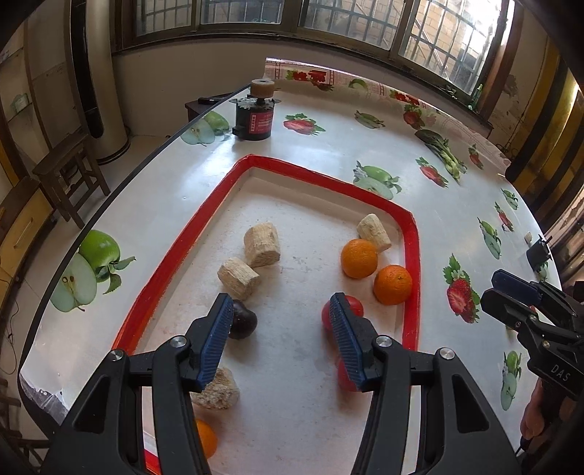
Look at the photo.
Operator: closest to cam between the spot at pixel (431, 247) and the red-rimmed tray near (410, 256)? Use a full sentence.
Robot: Of the spot at pixel (431, 247) and the red-rimmed tray near (410, 256), the camera is closer to the red-rimmed tray near (410, 256).
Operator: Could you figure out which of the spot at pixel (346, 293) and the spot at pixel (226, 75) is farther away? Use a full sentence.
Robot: As for the spot at pixel (346, 293) and the spot at pixel (226, 75), the farther away is the spot at pixel (226, 75).
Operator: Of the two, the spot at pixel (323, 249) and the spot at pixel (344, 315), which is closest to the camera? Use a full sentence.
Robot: Weighing the spot at pixel (323, 249) against the spot at pixel (344, 315) for camera distance, the nearer is the spot at pixel (344, 315).
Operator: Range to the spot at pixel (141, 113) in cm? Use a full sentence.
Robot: The spot at pixel (141, 113) has a depth from the camera of 139.8 centimetres.
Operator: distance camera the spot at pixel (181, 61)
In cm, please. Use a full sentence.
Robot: The range from the camera to the spot at pixel (181, 61) is 104.1 centimetres.
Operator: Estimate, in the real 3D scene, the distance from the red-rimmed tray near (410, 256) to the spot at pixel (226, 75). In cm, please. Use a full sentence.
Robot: The red-rimmed tray near (410, 256) and the spot at pixel (226, 75) are 147.8 centimetres apart.
